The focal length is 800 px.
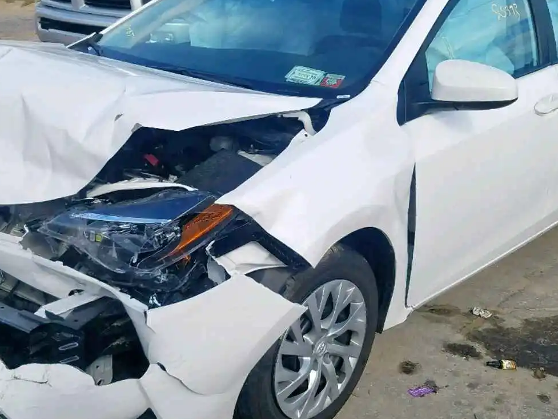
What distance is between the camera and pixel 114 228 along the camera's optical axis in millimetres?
2534

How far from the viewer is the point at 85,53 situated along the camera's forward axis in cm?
385

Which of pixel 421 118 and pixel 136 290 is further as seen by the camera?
pixel 421 118

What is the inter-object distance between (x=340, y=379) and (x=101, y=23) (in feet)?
17.3

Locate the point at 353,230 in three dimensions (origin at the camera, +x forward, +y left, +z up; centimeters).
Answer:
(286, -26, -7)

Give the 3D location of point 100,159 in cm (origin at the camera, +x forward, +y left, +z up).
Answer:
(270, 61, 17)

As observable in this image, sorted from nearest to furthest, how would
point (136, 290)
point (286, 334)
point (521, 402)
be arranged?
point (136, 290) < point (286, 334) < point (521, 402)

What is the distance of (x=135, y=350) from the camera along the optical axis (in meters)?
2.45

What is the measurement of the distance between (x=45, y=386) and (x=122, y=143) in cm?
87

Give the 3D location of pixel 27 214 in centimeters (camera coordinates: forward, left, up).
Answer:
(275, 87, -2)

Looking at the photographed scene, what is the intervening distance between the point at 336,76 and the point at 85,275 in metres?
1.40

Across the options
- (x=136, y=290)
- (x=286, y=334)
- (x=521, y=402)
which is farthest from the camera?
(x=521, y=402)

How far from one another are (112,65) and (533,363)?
2328 mm

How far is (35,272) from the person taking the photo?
2.53m

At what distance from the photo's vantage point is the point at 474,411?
3367 mm

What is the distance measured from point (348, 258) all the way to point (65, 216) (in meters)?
1.02

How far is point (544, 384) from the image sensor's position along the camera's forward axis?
3.58 metres

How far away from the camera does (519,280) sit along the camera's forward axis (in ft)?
15.1

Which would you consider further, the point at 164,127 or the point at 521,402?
the point at 521,402

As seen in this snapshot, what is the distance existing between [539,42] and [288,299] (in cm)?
219

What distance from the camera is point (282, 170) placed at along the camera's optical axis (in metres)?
2.69

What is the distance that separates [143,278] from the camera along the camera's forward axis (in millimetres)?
2393

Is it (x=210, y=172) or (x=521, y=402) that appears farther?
(x=521, y=402)
